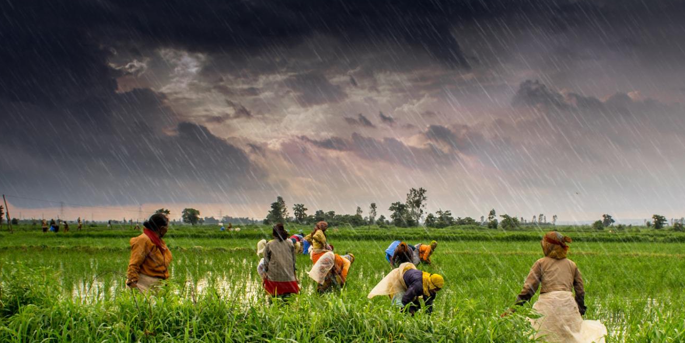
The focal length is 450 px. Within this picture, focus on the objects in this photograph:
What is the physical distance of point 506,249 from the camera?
77.8 feet

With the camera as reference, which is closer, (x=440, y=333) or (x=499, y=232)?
(x=440, y=333)

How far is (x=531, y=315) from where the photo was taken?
416 cm

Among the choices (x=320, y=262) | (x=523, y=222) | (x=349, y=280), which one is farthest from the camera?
(x=523, y=222)

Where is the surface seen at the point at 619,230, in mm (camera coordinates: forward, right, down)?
(47011, 30715, 6542)

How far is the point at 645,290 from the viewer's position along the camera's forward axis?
9570 mm

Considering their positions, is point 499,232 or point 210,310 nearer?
point 210,310

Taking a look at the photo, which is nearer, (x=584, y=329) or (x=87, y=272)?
(x=584, y=329)

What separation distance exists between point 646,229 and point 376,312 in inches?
2362

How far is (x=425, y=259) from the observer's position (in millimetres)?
10514

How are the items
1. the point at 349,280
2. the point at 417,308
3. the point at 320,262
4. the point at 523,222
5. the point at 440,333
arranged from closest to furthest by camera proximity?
the point at 440,333 < the point at 417,308 < the point at 320,262 < the point at 349,280 < the point at 523,222

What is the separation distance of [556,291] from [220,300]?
11.5ft

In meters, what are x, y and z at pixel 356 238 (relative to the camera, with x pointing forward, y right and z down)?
(33.03, 1.13, 4.97)

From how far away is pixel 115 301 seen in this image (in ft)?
16.0

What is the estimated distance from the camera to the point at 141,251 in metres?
5.61

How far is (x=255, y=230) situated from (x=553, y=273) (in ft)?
124

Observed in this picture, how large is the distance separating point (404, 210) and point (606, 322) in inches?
2785

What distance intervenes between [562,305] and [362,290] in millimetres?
4114

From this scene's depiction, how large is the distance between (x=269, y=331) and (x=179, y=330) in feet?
2.87

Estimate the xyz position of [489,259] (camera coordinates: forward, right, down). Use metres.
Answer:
(16.35, 5.52, 3.32)

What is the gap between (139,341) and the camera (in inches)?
167

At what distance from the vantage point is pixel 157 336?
14.5ft

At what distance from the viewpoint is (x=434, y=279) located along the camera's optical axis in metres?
5.39
